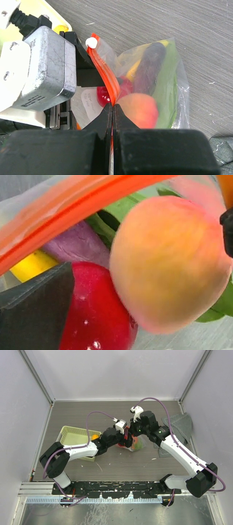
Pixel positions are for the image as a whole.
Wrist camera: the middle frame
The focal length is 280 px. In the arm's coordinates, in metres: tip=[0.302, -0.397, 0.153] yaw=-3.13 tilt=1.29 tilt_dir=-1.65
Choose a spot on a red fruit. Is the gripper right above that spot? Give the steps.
Red fruit: pixel (90, 326)
Going straight down, the gripper lands at: (153, 270)
Error right in the picture ≈ -0.028 m
Error up in the picture ≈ -0.028 m
Picture right, in the arm's axes = (cos(yaw), sin(yaw)) = (cos(-3.13), sin(-3.13)) = (-1.000, -0.012)
Picture up, in the arm's axes = (-sin(yaw), cos(yaw)) = (0.012, -1.000)
Move = error right * picture right + error up * picture up = -0.028 * (-1.000, -0.012) + (-0.028) * (0.012, -1.000) = (0.028, 0.028) m
Goal = tip + move = (0.302, -0.397) + (0.028, 0.028) = (0.330, -0.369) m
Length of the move = sqrt(0.028^2 + 0.028^2) = 0.040 m
Lined up (within 0.02 m)? 0.040 >= 0.02, so no
